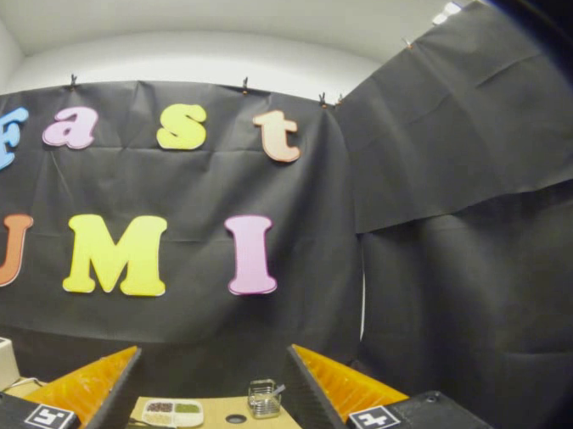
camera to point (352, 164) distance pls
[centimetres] Depth: 121.2cm.
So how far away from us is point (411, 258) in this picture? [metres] 0.870m from the camera.
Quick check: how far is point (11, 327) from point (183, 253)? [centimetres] ~73.6cm
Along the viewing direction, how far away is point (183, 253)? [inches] Roughly 34.5in from the viewpoint.
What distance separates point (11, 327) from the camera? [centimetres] Close to 49.3cm.
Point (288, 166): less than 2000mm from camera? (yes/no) Yes
